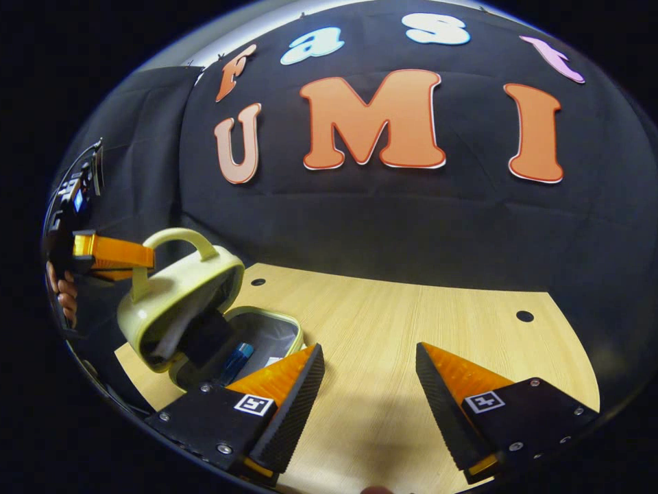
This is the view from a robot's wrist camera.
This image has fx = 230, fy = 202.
range to the table at (405, 309): 52 centimeters
depth to the blue skin care product at (237, 361): 37 centimeters
farther from lens, point (370, 272) or point (245, 368): point (370, 272)
point (526, 207) depth value: 36 centimeters
greater camera distance (point (314, 95), point (279, 185)): point (279, 185)
point (510, 302) z distance from camera: 44 centimeters
